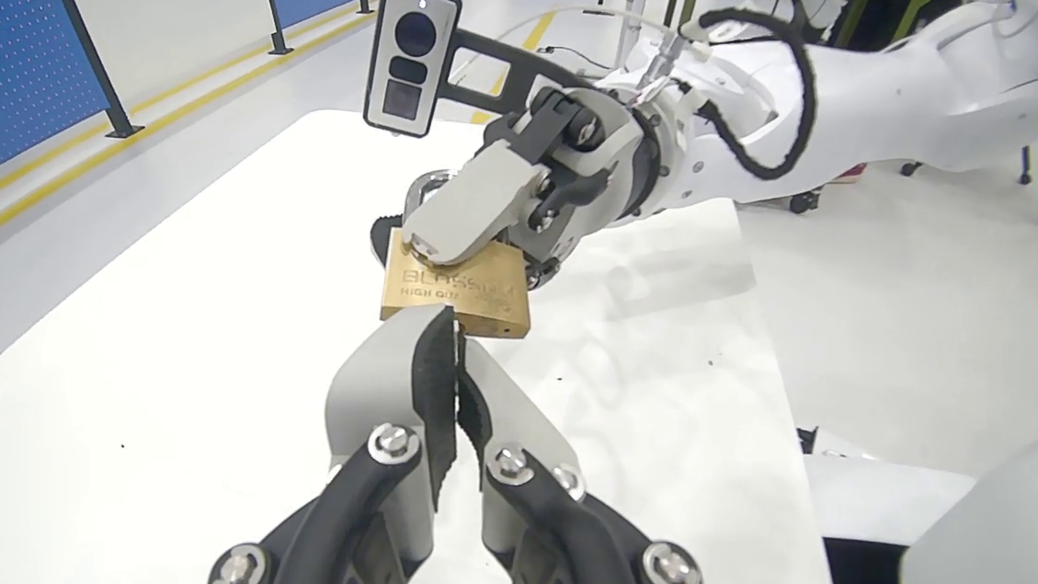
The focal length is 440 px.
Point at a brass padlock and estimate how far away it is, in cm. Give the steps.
Pixel: (454, 290)
Edge pixels: (385, 275), (528, 294)
Size in the image = √((528 − 385)² + (294 − 275)²) = 144 px
Real size ≈ 4.4 cm
Distance from the camera = focal length × real size ÷ size in the image = 440 × 4.4 ÷ 144 = 13.4 cm
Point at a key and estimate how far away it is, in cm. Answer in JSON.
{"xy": [458, 329], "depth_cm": 13.2}
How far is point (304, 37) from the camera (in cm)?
324.6
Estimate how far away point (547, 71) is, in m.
0.223
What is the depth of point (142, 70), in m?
2.167
